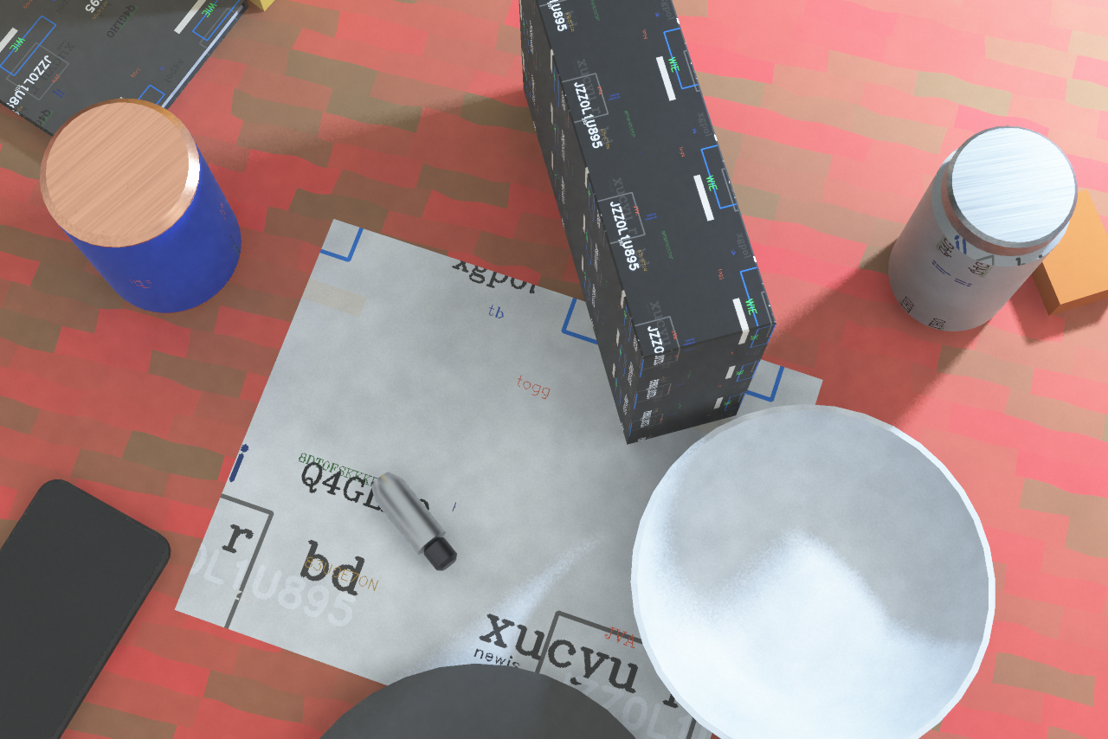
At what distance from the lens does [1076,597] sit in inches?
31.61

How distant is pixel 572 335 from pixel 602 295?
0.086 metres

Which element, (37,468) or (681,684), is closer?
(681,684)

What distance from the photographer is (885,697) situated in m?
0.774

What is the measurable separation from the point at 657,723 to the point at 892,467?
17.0 cm

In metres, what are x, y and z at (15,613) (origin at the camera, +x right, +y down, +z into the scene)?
(-0.264, 0.120, 0.795)

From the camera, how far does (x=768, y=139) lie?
2.848ft

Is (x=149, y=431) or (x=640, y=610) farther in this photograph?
(x=149, y=431)

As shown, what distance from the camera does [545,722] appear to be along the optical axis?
0.776 m

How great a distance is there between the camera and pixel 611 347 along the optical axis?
77.4 cm

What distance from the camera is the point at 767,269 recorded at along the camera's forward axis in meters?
0.849

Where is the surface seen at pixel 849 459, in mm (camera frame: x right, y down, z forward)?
(146, 45, 801)

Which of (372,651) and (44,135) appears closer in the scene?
(372,651)

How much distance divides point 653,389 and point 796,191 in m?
0.191

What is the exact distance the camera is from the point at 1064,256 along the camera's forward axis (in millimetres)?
829

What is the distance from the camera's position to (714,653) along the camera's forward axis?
0.787 m

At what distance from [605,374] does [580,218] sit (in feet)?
0.340
